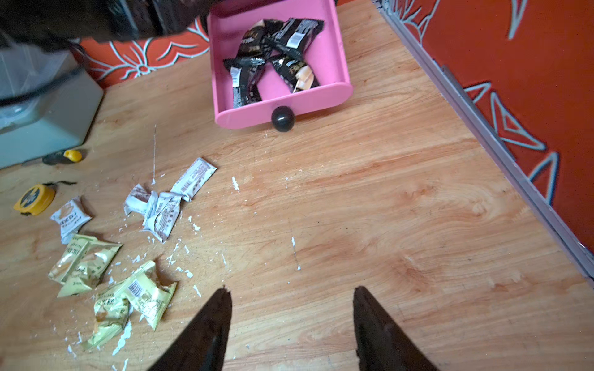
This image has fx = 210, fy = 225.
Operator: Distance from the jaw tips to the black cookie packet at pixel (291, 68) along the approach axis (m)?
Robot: Around 0.229 m to go.
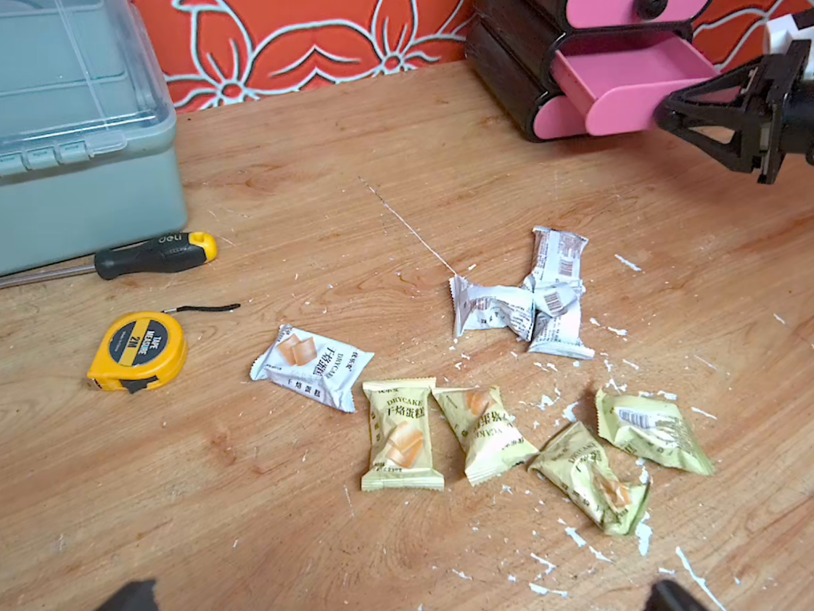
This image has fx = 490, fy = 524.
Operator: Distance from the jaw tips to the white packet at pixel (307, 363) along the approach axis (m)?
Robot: Around 0.251 m to go.
